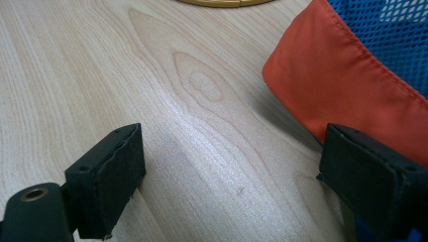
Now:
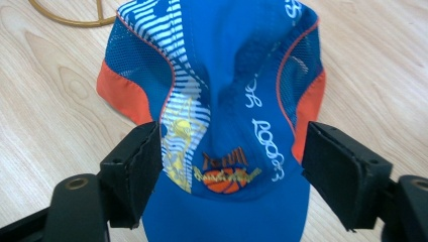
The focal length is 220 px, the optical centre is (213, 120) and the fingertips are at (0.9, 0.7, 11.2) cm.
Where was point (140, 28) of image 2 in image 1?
out of view
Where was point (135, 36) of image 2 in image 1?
out of view
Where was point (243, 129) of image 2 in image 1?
out of view
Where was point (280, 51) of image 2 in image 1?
out of view
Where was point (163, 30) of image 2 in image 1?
out of view
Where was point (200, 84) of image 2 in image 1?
out of view
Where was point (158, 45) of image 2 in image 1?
out of view
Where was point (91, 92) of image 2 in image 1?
[228, 91]
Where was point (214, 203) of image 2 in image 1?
out of view
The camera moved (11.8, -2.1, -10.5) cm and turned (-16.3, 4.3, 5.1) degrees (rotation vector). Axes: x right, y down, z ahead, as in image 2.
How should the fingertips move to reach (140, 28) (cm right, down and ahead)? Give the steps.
Match in image 1: out of view, so can't triangulate
Depth ≈ 12.8 cm
Right of the camera = (x − centre x) × depth ÷ focal length = (140 − 213) × 12.8 ÷ 220 = -4.2 cm
Down from the camera = (y − centre y) × depth ÷ focal length = (28 − 120) × 12.8 ÷ 220 = -5.4 cm
From the fingertips = (right, down, depth) − fingertips = (-4.2, -5.4, 12.8) − (0.9, 0.7, 11.2) = (-5.1, -6.1, 1.6) cm
If I closed now, would that point be between the fingertips? no
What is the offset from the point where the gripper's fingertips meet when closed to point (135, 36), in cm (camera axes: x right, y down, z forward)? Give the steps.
Match in image 1: out of view, so can't triangulate
Depth ≈ 13.8 cm
Right of the camera = (x − centre x) × depth ÷ focal length = (135 − 213) × 13.8 ÷ 220 = -4.9 cm
Down from the camera = (y − centre y) × depth ÷ focal length = (36 − 120) × 13.8 ÷ 220 = -5.3 cm
From the fingertips = (right, down, depth) − fingertips = (-4.9, -5.3, 13.8) − (0.9, 0.7, 11.2) = (-5.8, -6.0, 2.6) cm
If I closed now, would that point be between the fingertips? no
